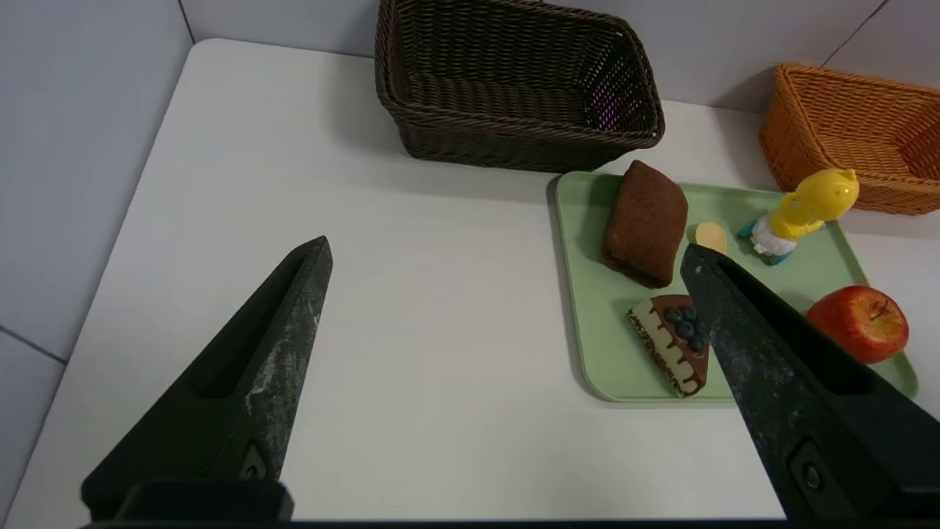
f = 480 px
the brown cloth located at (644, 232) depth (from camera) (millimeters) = 464
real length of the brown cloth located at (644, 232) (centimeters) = 11.8
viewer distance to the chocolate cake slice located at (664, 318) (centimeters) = 42.9
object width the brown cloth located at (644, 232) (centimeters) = 7.9
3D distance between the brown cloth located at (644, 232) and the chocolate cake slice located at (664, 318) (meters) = 0.088
